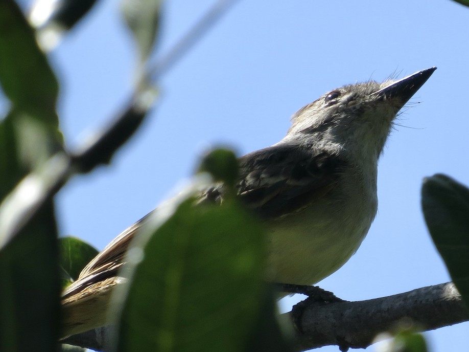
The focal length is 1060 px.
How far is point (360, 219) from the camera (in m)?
0.405
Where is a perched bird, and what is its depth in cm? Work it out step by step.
Pixel: (288, 193)
Endpoints: (65, 335), (432, 70)
Span in the image = √((432 − 65)² + (335 − 70)²) = 453 px
Actual span ≈ 17.3 cm
Distance = focal length × actual span / span in the image = 1060 × 17.3 / 453 = 40.5 cm
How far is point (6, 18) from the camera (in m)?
0.178
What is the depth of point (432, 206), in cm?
20.1
